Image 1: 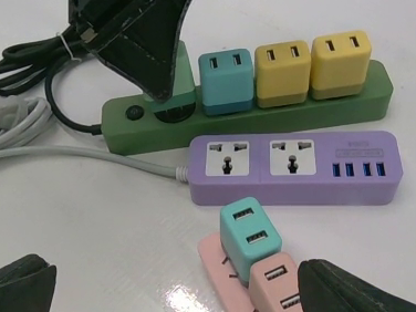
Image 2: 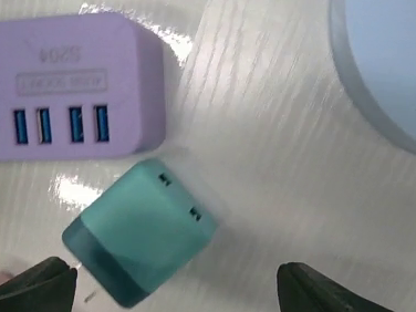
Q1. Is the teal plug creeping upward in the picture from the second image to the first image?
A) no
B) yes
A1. B

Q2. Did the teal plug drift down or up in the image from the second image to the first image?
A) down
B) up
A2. B

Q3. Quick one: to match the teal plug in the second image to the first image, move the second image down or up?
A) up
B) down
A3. A

